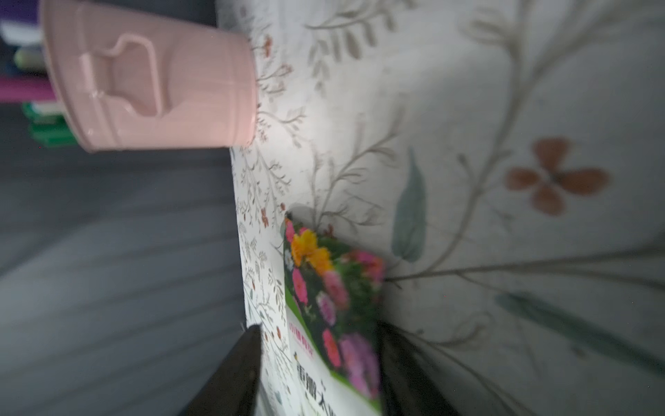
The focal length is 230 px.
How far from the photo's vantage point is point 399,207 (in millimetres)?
77

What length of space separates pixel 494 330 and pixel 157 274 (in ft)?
1.28

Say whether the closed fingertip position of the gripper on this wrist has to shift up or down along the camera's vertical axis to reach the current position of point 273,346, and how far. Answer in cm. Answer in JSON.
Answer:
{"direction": "down", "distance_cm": 8.1}

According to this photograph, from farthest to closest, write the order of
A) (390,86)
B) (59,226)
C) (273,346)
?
(59,226), (273,346), (390,86)

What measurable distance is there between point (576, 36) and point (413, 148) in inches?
1.42

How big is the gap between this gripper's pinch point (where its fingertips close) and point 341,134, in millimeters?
79

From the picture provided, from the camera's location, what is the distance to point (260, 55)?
0.552 ft

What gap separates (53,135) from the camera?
0.513 ft

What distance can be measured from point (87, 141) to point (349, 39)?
0.571 feet

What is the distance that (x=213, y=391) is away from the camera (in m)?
0.06

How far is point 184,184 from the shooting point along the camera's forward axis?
0.32 meters

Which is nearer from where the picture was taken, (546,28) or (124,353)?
(546,28)

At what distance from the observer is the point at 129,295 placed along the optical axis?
315mm

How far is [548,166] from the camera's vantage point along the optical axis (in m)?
0.04

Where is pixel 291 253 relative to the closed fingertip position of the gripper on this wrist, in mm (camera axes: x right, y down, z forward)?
(-18, -24, 39)

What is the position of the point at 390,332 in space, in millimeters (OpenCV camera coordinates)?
(24, 43, 83)

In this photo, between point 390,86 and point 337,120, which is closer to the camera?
point 390,86

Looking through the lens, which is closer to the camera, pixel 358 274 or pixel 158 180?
pixel 358 274

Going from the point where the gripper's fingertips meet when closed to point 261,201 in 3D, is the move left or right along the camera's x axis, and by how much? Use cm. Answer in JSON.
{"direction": "left", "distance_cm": 5.5}

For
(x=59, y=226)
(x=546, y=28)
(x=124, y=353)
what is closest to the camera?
(x=546, y=28)

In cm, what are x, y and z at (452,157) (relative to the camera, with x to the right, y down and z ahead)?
(3.4, -1.1, 6.1)

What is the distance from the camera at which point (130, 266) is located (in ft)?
1.01

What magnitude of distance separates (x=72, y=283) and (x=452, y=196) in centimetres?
41.3

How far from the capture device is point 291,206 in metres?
0.15

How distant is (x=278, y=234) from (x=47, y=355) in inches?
13.88

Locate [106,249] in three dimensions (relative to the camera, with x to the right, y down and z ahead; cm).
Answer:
(-26.9, 5.3, 29.1)

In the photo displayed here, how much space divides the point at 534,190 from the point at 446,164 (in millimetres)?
19
